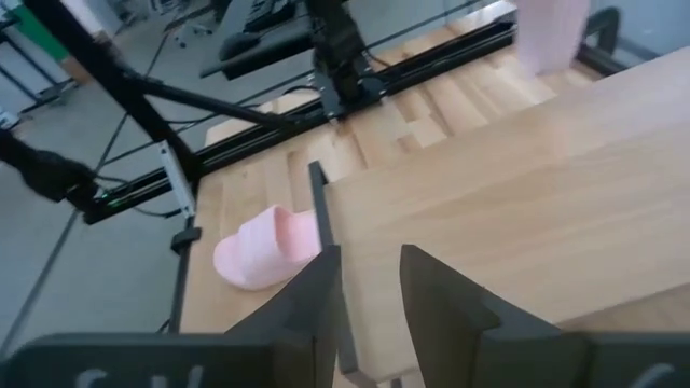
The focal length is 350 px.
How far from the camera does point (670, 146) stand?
267mm

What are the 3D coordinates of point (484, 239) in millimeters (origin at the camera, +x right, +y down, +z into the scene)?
(109, 33, 270)

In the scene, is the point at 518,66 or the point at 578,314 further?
the point at 518,66

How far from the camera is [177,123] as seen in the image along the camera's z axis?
70.2 cm

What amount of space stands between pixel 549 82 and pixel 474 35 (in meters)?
0.214

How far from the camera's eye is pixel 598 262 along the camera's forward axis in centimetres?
23.2

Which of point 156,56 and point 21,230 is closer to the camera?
point 21,230

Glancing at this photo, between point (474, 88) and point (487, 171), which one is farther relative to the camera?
point (474, 88)

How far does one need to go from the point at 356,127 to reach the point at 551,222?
45.9cm

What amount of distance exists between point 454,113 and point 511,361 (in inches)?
23.79

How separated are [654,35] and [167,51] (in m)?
4.870

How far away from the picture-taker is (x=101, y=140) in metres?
3.568

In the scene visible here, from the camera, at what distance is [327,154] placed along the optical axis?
2.137ft

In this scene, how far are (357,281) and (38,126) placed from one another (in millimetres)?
6103

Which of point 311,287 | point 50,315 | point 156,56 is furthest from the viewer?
point 156,56

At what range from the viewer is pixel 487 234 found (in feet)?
0.893

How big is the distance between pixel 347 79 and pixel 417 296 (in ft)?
2.071

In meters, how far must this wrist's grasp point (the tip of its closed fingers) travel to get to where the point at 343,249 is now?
0.203

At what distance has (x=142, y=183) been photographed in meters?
0.782

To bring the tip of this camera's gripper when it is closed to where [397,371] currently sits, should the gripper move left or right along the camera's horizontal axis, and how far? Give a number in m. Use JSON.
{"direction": "right", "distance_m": 0.025}

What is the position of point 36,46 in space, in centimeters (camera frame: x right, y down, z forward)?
(-424.3, -207.6, 479.4)

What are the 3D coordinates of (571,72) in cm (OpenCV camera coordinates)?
(37.4, -20.4, 56.8)

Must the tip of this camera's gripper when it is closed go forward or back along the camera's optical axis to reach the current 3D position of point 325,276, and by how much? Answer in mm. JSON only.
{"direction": "back", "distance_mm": 28}

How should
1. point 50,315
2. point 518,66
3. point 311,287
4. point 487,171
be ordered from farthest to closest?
point 50,315 > point 518,66 > point 487,171 > point 311,287

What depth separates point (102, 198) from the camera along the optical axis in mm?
777

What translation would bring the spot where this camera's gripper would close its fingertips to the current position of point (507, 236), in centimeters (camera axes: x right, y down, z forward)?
(11.4, 1.1, 15.6)

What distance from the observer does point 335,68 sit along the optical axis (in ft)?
2.129
